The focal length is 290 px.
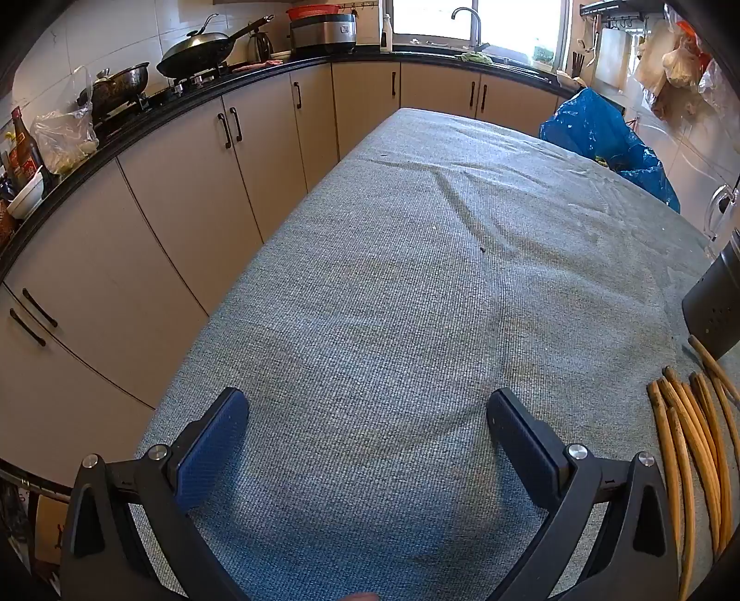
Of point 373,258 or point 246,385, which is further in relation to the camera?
point 373,258

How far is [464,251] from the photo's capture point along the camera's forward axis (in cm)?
16.5

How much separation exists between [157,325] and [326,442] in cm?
83.5

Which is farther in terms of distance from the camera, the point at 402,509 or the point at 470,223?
the point at 470,223

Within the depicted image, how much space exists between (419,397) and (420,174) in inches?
7.44

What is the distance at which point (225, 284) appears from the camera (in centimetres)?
94.8

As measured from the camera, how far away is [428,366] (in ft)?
0.399

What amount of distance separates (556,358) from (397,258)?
0.104 metres

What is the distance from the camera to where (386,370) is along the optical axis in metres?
0.120

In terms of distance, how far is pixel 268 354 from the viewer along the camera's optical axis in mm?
124

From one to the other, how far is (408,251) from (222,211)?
2.876 ft

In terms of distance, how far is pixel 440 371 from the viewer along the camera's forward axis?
4.72 inches

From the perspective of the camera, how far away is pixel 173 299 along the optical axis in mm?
716

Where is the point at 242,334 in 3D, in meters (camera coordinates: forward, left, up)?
(0.130, 0.062, -0.013)

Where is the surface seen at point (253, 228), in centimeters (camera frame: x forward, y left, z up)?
(101.1, 44.6, 31.1)

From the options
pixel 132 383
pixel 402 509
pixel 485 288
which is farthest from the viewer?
pixel 132 383

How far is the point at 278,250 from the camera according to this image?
16.5cm
